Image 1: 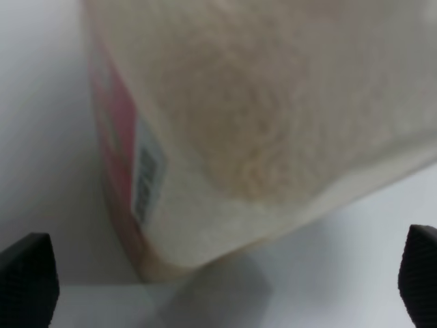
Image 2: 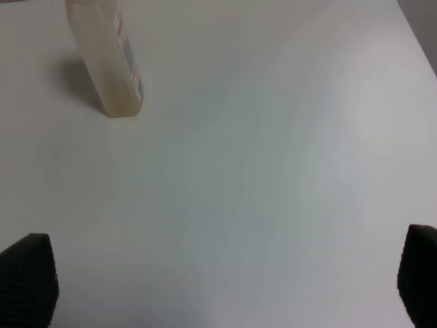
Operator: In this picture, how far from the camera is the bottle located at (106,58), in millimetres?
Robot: 437 mm
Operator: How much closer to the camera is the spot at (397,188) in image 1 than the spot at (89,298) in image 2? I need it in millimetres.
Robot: 157 mm
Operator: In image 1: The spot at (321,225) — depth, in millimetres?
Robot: 197 mm
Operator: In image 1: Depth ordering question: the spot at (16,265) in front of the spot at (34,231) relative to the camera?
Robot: Yep
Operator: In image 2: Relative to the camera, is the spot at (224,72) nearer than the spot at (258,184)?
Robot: Nope
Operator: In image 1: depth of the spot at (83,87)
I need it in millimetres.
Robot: 196 mm
